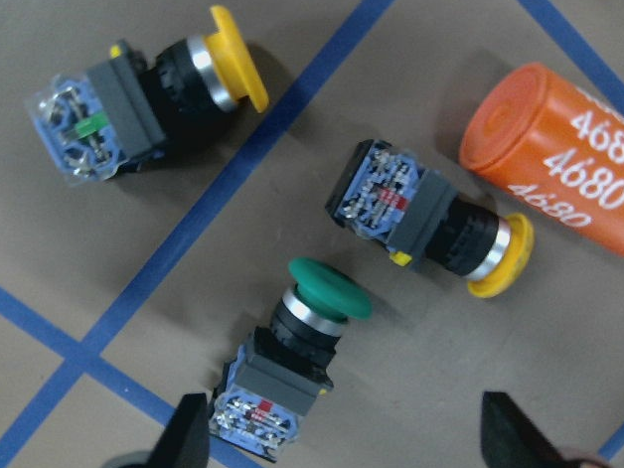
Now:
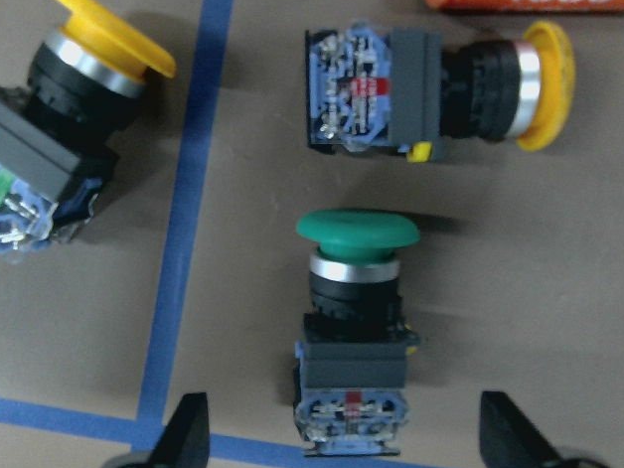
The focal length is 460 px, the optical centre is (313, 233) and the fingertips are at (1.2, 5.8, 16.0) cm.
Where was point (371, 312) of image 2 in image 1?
[310, 352]
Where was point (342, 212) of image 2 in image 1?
[325, 268]
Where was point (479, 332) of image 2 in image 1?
[372, 400]
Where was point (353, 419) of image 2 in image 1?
[256, 422]
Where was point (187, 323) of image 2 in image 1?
[163, 288]
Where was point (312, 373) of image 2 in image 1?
[245, 375]
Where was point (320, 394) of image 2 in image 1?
[242, 393]
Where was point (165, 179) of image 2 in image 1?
[208, 174]
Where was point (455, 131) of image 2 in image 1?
[431, 257]
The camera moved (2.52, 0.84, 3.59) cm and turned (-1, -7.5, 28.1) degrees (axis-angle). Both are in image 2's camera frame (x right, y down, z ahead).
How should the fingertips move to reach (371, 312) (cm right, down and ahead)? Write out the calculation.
In image 1: (310, 352)
Lens distortion: small
Without the rotation = (310, 352) rotated by (1, 7.5, -28.1) degrees = (423, 318)
Disparity in x = 423 − 371 = 52 px
Pixels from centre = 423 − 313 = 110 px
Depth = (focal length × move right − pixels from centre × move ahead) ÷ disparity = (460 × 2.52 − 110 × 3.59) ÷ 52 = (1159.2 − 394.9) ÷ 52 = 764.3 ÷ 52 = 14.7 cm
Right of the camera = (x − centre x) × depth ÷ focal length = (371 − 313) × 14.7 ÷ 460 = 1.9 cm
Down from the camera = (y − centre y) × depth ÷ focal length = (312 − 233) × 14.7 ÷ 460 = 2.5 cm
From the fingertips = (right, down, depth) − fingertips = (1.9, 2.5, 14.7) − (1.2, 5.8, 16.0) = (0.7, -3.3, -1.3) cm
Between the fingers? no
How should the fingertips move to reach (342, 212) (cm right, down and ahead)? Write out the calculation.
In image 1: (325, 268)
Lens distortion: small
Without the rotation = (325, 268) rotated by (1, 7.5, -28.1) degrees = (397, 236)
Disparity in x = 397 − 342 = 55 px
Pixels from centre = 397 − 313 = 84 px
Depth = (focal length × move right − pixels from centre × move ahead) ÷ disparity = (460 × 2.52 − 84 × 3.59) ÷ 55 = (1159.2 − 301.56) ÷ 55 = 857.64 ÷ 55 = 15.6 cm
Right of the camera = (x − centre x) × depth ÷ focal length = (342 − 313) × 15.6 ÷ 460 = 1.0 cm
Down from the camera = (y − centre y) × depth ÷ focal length = (212 − 233) × 15.6 ÷ 460 = -0.7 cm
From the fingertips = (right, down, depth) − fingertips = (1.0, -0.7, 15.6) − (1.2, 5.8, 16.0) = (-0.2, -6.5, -0.4) cm
Between the fingers? no
